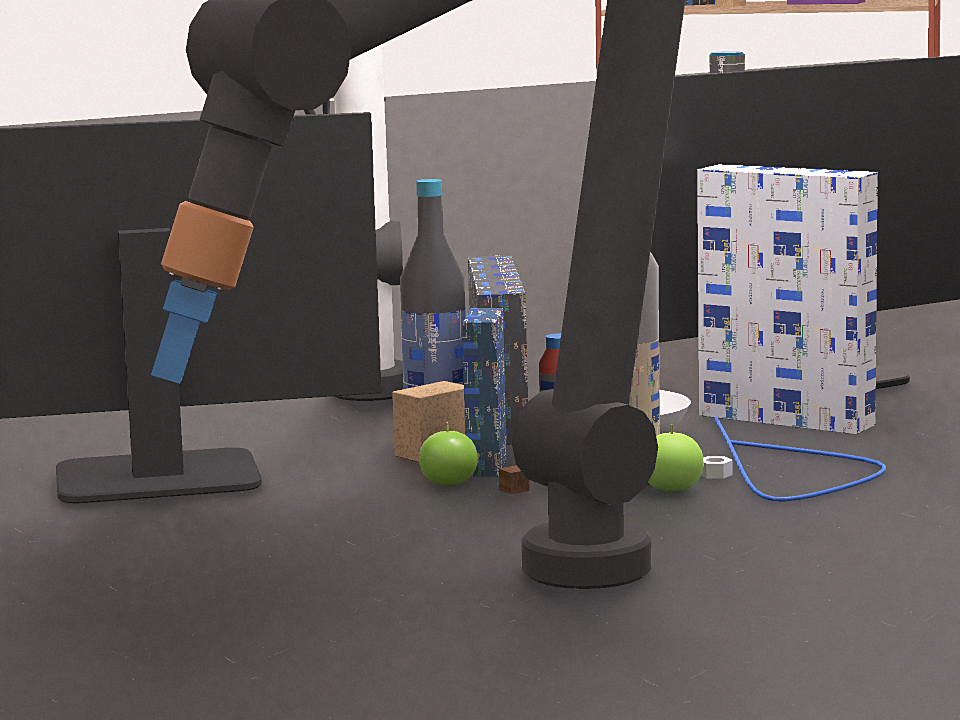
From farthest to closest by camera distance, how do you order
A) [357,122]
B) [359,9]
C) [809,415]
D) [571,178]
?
[571,178] > [809,415] > [357,122] > [359,9]

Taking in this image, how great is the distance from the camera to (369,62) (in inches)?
111.91

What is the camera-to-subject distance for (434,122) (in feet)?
21.509

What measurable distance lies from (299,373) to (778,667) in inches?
33.02

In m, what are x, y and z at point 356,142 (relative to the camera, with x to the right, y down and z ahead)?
(-0.135, -0.238, 2.461)

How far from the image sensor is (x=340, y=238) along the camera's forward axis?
2.477 metres

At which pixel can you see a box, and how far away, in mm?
(485,387), 2443 mm

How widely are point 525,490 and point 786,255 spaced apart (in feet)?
1.517

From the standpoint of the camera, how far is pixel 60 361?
8.014 ft

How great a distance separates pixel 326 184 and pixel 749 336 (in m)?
0.554

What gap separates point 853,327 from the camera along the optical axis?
2586 millimetres

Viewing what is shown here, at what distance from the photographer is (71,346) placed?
244.2 centimetres

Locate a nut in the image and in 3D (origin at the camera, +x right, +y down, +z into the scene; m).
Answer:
[717,467], at (0.256, 0.116, 2.424)

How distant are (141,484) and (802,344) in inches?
30.90

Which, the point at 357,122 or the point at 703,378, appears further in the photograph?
the point at 703,378

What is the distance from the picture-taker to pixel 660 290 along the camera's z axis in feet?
9.022

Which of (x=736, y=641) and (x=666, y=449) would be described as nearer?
(x=736, y=641)

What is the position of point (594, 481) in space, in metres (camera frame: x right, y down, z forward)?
(0.103, 0.110, 2.027)

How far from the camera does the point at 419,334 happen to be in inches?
103.22
